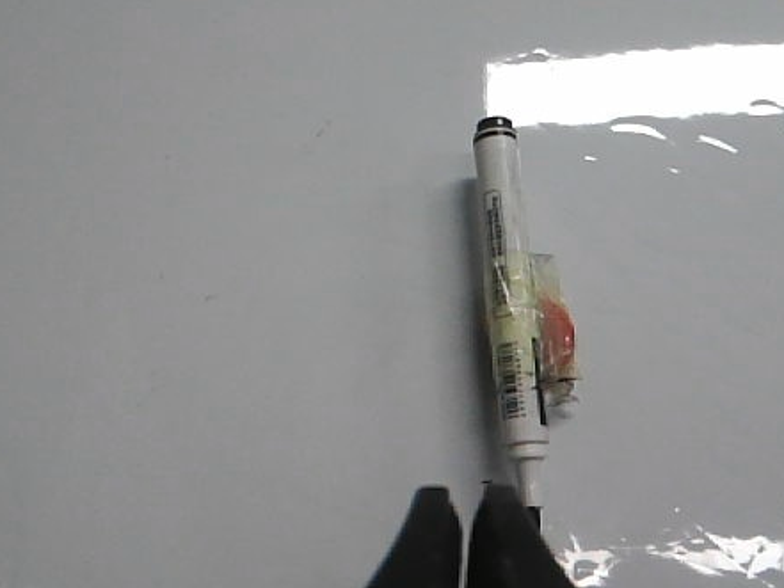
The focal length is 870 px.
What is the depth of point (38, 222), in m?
0.305
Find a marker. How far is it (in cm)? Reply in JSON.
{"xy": [509, 283], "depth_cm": 27.7}
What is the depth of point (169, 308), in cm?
29.7
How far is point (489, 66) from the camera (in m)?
0.331
